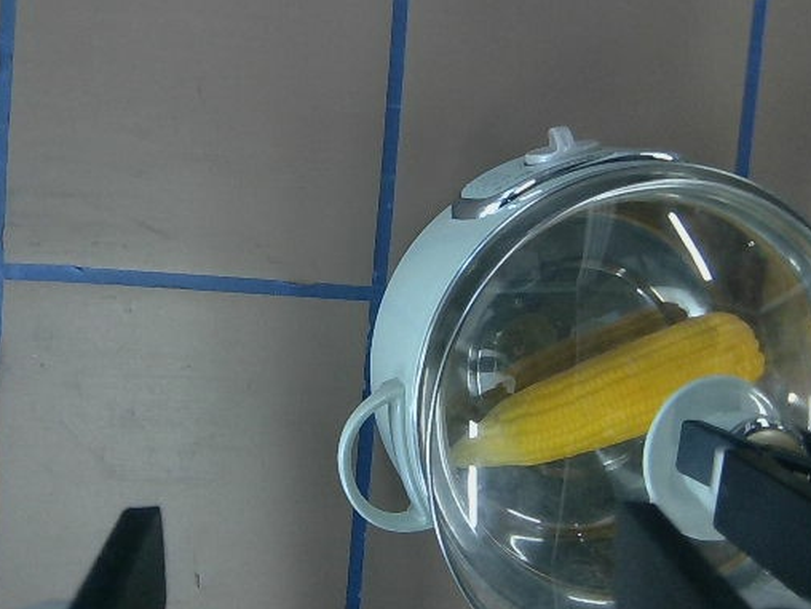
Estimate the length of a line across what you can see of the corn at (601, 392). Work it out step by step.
Actual size: about 4.5 cm
Edges: (588, 360), (621, 440)
Size in pixels = sqrt((621 - 588)^2 + (440 - 360)^2) = 87 px
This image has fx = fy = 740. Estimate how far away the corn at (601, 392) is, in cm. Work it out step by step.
Distance from the camera = focal length * actual size / size in pixels = 740 * 4.5 / 87 = 38.3 cm
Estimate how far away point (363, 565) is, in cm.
48.6
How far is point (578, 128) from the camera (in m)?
0.483
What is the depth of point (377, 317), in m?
0.446
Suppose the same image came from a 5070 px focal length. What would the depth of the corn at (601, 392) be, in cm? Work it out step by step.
Distance from the camera = focal length * actual size / size in pixels = 5070 * 4.5 / 87 = 262.2 cm
